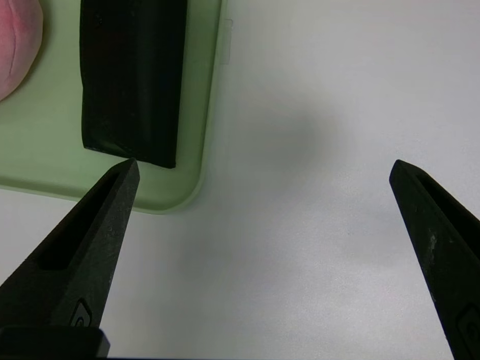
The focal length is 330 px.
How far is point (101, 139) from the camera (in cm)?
22.4
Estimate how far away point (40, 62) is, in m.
0.25
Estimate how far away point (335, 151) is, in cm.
22.2
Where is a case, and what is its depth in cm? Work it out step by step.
Position in the image: (130, 76)
Edges: (81, 79), (181, 84)
Span in pixels = sqrt((181 - 81)**2 + (84 - 79)**2) = 100 px
Physical span ~ 6.5 cm
Distance from the camera = focal length * physical span / span in pixels = 330 * 6.5 / 100 = 21.4 cm
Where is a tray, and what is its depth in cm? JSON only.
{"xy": [59, 163], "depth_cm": 25.1}
